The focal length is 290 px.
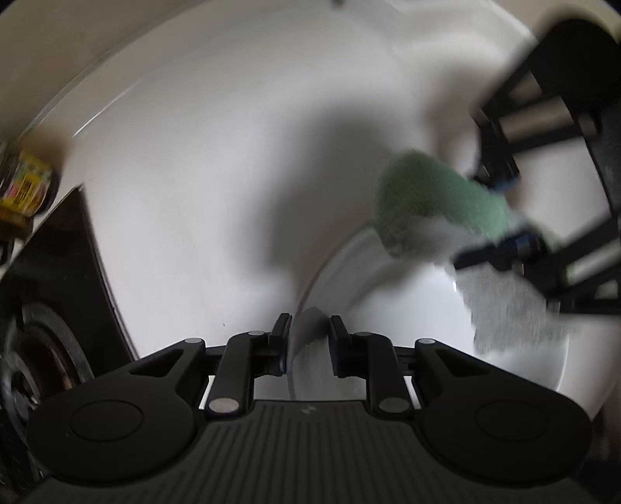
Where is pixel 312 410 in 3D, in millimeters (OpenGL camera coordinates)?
(0, -37, -61)

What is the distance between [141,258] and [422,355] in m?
0.202

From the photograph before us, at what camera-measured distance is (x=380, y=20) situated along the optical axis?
22.0cm

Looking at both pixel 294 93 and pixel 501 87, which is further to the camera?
pixel 294 93

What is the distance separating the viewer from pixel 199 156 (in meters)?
0.211

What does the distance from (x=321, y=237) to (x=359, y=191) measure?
0.140ft

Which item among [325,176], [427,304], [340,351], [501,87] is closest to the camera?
[501,87]

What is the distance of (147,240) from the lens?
0.199 metres

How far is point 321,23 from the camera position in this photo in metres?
0.240

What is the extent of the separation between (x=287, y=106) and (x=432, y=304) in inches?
7.39

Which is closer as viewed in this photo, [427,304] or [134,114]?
[427,304]

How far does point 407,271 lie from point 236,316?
0.377 ft

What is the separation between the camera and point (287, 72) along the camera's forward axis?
22.5 cm

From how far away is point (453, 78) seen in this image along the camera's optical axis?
0.220 metres

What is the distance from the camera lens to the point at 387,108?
213 millimetres

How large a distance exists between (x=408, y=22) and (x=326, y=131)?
0.503 ft

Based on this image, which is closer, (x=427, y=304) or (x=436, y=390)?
(x=436, y=390)

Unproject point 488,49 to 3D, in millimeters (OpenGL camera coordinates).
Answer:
(206, 239, -227)

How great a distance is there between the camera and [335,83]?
0.220 meters

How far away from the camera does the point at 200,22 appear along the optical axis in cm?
22.7

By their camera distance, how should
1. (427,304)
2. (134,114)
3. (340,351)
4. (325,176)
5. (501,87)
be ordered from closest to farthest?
(501,87), (340,351), (427,304), (325,176), (134,114)

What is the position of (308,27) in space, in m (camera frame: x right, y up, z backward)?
(-0.003, 0.239, -0.239)
